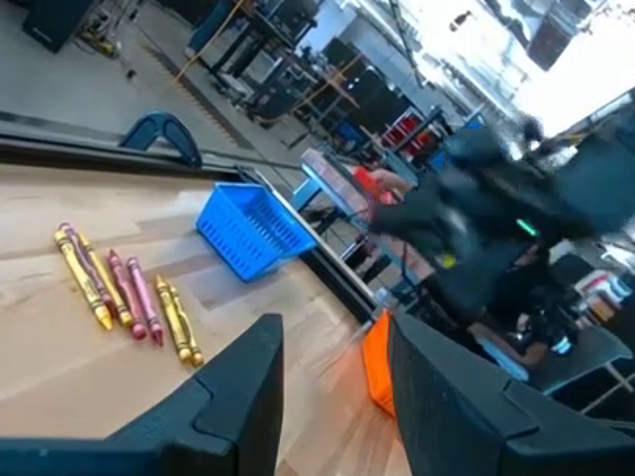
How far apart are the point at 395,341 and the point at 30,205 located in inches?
14.66

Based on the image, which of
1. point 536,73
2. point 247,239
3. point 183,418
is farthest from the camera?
point 536,73

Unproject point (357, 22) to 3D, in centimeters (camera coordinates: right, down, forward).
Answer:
(33.4, -182.5, 437.6)

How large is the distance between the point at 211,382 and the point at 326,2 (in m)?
4.755

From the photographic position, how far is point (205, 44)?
466.3cm

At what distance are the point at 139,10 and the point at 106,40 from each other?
1.363 metres

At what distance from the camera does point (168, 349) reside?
37.9 cm

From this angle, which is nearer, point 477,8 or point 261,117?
point 477,8

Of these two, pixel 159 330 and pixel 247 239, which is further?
pixel 247 239

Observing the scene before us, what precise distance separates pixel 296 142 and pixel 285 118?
0.235m

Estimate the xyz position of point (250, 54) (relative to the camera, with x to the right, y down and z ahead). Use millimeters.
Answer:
(-608, -1656, 4608)

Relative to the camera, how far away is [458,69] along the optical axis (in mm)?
4305

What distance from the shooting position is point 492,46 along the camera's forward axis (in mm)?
4196

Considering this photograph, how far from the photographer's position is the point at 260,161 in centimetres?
435.0

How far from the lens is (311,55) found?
176.54 inches

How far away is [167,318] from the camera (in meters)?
0.409

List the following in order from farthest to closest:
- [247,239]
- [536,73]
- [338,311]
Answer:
1. [536,73]
2. [338,311]
3. [247,239]

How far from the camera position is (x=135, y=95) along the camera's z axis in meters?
3.602

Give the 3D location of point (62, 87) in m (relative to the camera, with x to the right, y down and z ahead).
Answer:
(-1.424, -0.841, 2.784)

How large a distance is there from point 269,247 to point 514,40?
13.950 ft

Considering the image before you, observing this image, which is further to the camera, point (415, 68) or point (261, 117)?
point (261, 117)

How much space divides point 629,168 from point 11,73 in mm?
2830

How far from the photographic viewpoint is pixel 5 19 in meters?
2.883
